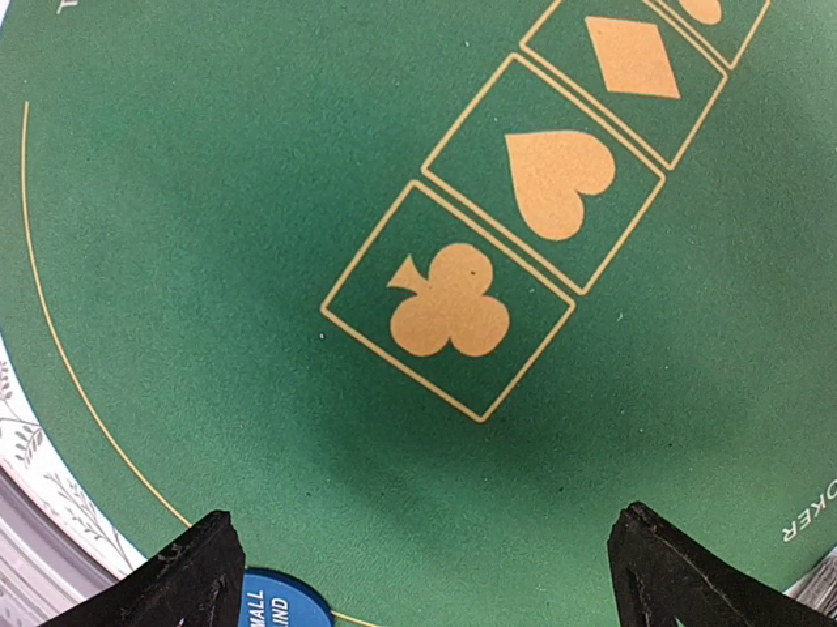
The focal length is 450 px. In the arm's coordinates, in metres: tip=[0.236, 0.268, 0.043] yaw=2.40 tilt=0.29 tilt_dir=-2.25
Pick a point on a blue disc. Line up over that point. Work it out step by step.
Blue disc: at (277, 600)
Where the gripper would land: (427, 471)
Gap right in the image ≈ -0.056 m
Gap up in the image ≈ -0.057 m
Image right, in the arm's axes = (cos(yaw), sin(yaw)) = (cos(2.40), sin(2.40)) = (-0.737, 0.675)
Image up, in the arm's axes = (-sin(yaw), cos(yaw)) = (-0.675, -0.737)
Move = gap right × image right + gap up × image up = -0.056 × (-0.737, 0.675) + (-0.057) × (-0.675, -0.737) = (0.080, 0.004) m
New position = tip + move = (0.236, 0.268) + (0.080, 0.004) = (0.316, 0.272) m
Length of the move = √(0.080² + 0.004²) = 0.080 m
Lined up to begin with (within 0.02 m)? 0.080 ≥ 0.02, so no
